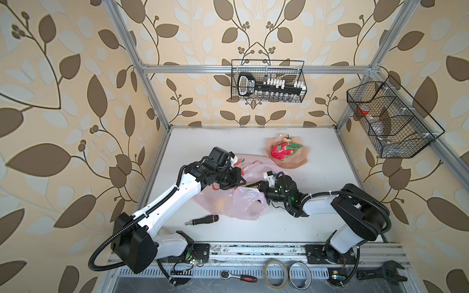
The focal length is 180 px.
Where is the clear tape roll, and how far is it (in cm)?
(285, 267), 68.4 cm
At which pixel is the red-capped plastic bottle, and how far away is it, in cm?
(380, 119), 84.0 cm
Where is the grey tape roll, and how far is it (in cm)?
(308, 271), 71.5 cm
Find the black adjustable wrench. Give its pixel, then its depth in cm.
(387, 271), 70.7 cm
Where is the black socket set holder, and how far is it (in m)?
(248, 85), 0.856 m
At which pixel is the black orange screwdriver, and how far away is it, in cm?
(213, 218), 81.9 cm
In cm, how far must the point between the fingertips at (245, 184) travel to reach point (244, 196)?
6.5
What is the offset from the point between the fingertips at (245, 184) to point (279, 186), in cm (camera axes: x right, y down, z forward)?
13.1, -0.5, -6.4
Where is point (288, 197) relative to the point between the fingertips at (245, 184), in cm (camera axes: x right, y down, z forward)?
16.5, 4.0, -6.2
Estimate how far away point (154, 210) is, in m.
0.443
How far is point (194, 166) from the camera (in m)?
0.563
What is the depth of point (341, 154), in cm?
108.4
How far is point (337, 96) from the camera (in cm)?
107.4
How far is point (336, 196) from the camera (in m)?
0.519
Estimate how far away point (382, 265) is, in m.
0.738
